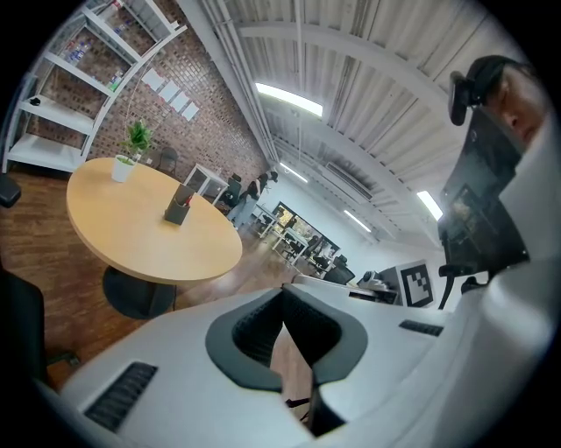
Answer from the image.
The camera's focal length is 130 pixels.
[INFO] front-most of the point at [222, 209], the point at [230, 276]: the point at [230, 276]
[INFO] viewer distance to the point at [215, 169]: 307 centimetres
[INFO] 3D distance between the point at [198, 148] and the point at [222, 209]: 170 centimetres
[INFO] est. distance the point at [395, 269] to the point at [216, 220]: 92 centimetres
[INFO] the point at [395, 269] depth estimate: 13 centimetres
